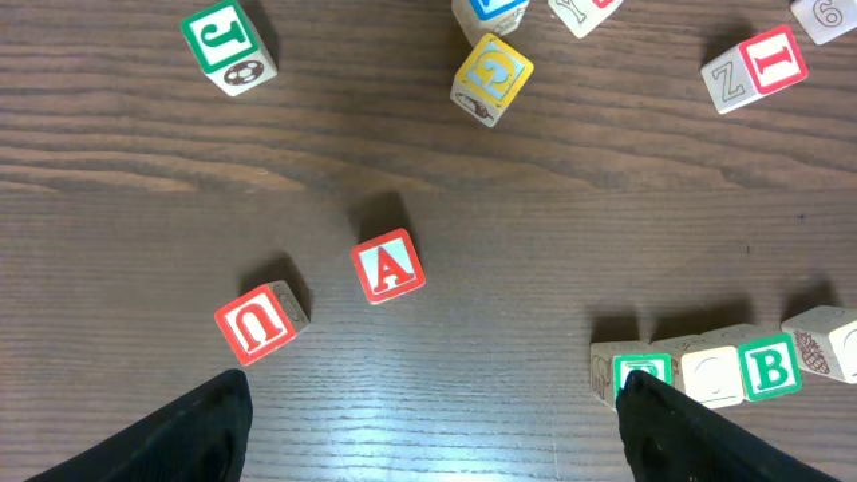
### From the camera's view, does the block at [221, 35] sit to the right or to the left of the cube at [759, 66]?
left

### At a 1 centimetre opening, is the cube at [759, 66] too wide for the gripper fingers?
yes

